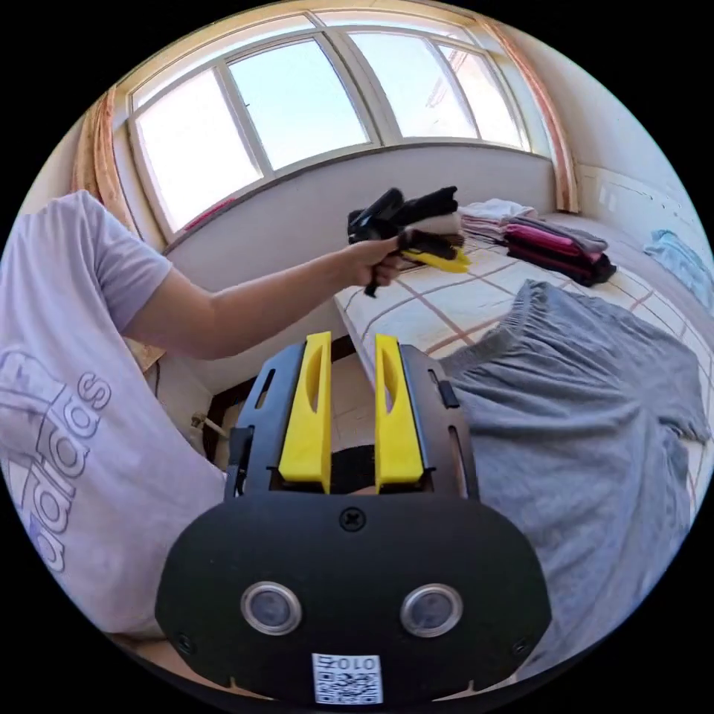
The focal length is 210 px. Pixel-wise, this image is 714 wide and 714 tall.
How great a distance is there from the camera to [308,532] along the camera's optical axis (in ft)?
0.136

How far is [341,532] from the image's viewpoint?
0.042 m

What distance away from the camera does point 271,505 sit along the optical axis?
46mm

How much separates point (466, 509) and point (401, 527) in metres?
0.019

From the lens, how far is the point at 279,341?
1.176 metres

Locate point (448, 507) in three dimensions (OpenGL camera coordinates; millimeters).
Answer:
(24, -38, -46)

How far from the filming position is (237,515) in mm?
42

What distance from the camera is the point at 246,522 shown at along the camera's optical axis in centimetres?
4.1

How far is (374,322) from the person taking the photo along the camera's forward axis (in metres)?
0.520

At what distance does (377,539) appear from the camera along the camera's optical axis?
0.040 m

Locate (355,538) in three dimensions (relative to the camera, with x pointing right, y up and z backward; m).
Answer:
(-0.001, -0.042, -0.041)

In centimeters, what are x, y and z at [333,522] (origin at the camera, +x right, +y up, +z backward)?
(-0.6, -4.0, -4.4)

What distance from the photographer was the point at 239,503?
0.148 feet
